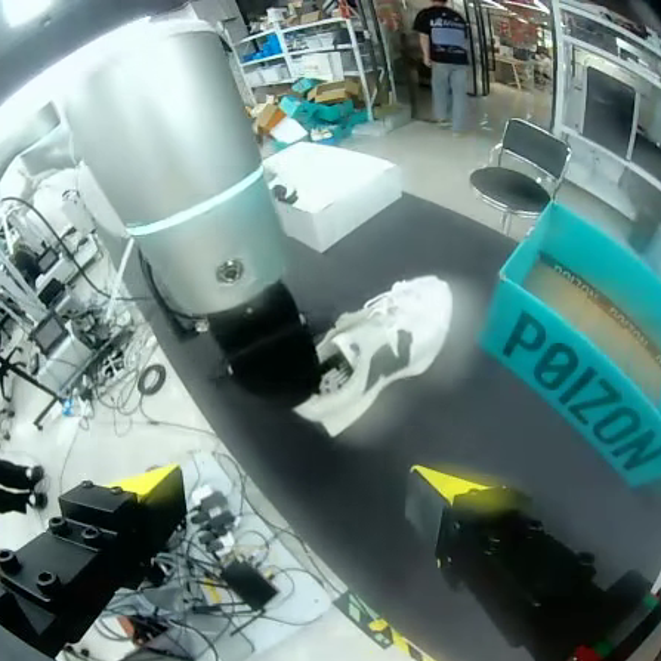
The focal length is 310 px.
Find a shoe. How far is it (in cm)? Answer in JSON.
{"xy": [385, 348], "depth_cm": 37.8}
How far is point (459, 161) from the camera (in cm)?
201.3
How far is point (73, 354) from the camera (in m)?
1.622
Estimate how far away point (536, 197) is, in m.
0.878
